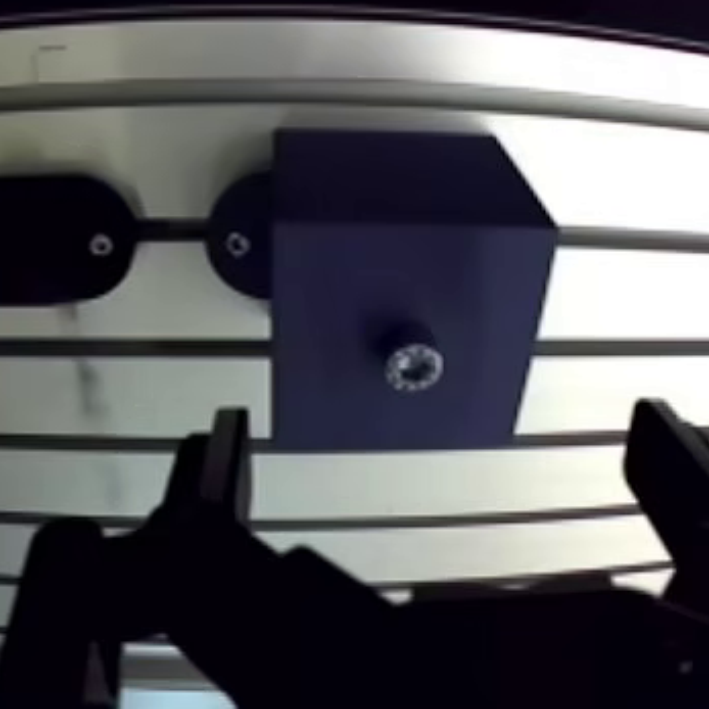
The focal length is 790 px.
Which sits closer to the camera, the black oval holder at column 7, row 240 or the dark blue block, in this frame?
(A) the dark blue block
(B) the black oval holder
A
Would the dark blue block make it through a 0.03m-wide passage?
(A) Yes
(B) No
B
